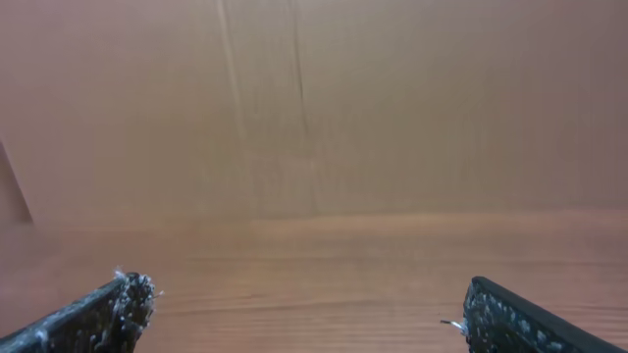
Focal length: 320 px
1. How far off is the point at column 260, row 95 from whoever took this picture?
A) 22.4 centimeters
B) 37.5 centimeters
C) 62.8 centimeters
C
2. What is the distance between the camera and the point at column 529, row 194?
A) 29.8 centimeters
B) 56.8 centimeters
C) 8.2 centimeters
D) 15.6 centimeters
B
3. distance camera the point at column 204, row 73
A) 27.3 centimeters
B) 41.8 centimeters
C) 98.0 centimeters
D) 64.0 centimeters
D
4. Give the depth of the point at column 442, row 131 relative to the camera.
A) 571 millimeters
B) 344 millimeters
A
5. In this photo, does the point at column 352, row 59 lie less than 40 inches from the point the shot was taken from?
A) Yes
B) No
A
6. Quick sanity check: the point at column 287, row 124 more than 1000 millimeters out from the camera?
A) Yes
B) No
B
